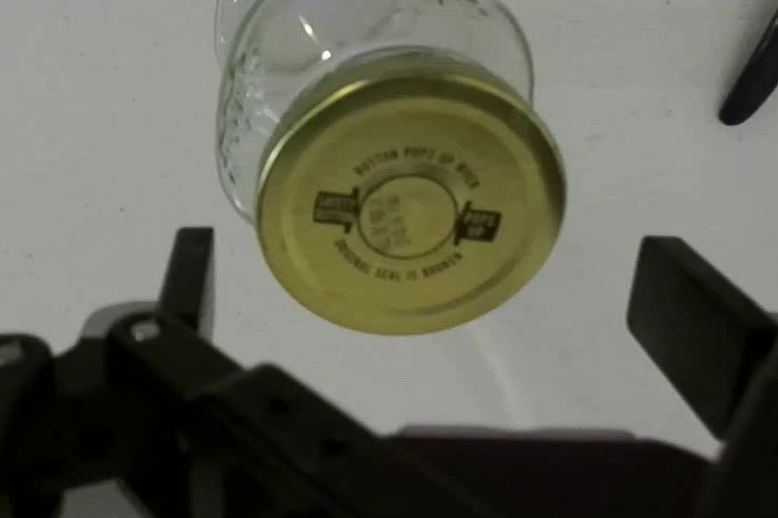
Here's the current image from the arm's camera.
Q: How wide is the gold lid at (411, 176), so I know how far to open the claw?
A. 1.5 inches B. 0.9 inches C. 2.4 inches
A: C
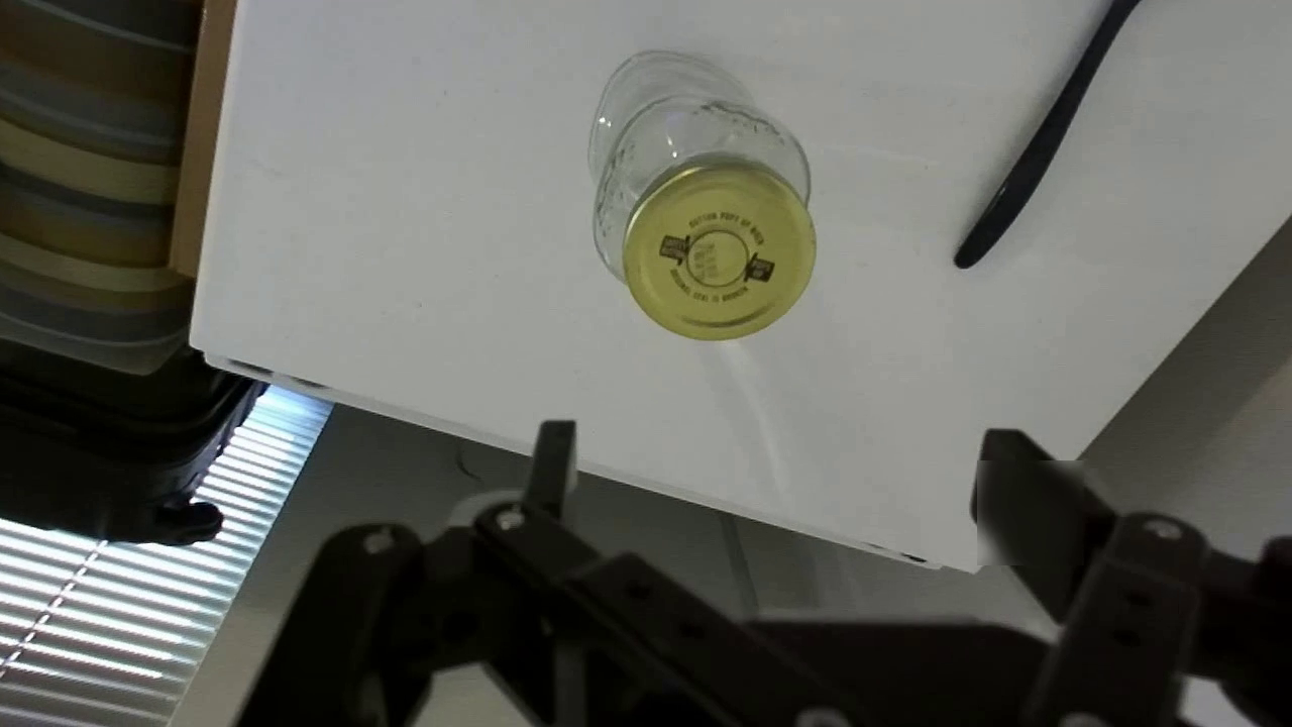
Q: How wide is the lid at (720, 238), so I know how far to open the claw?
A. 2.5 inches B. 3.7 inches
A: A
